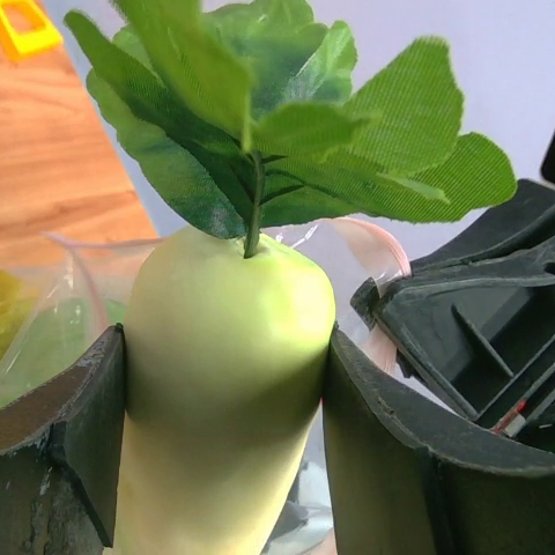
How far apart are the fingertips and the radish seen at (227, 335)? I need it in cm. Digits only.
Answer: 3.3
